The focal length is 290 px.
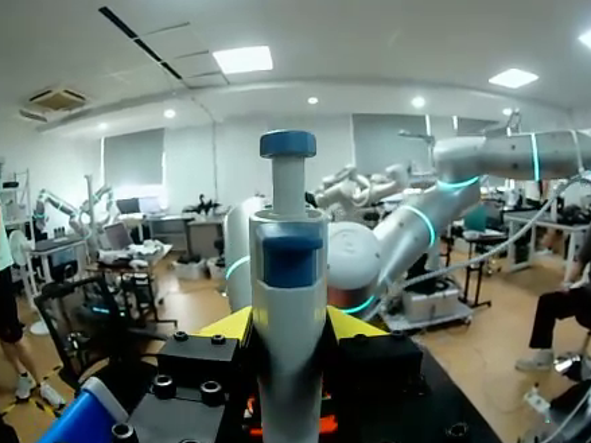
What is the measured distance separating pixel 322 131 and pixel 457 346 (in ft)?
14.332

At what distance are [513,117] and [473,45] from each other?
224.9cm

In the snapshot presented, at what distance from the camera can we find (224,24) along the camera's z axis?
1981 mm

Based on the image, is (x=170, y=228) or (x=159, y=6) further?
(x=170, y=228)

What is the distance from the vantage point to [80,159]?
4.522m

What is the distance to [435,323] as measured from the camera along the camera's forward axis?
1.983 metres

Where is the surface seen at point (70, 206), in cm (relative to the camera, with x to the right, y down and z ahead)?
(-206.6, -9.8, 203.7)

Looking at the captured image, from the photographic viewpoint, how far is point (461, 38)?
2.119 meters

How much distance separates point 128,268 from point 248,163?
3.774 m

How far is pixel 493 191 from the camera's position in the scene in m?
4.750

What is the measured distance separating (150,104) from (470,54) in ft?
13.969

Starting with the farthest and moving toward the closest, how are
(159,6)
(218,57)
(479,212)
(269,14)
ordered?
(218,57)
(479,212)
(269,14)
(159,6)

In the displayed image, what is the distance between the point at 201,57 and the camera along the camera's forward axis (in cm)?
253.2

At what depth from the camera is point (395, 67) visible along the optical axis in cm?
315.2

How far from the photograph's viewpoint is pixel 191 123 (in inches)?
194.08

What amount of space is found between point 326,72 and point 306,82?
1.058ft

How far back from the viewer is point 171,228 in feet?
16.766

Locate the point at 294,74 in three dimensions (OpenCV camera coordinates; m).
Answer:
(-0.007, -1.903, 3.373)

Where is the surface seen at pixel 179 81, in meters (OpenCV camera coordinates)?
(-1.476, -1.772, 3.117)

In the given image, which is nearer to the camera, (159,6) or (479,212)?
(159,6)

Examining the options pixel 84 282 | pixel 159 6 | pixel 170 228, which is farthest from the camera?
pixel 170 228

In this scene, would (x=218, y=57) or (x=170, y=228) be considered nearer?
(x=218, y=57)

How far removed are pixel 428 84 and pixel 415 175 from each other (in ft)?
8.285
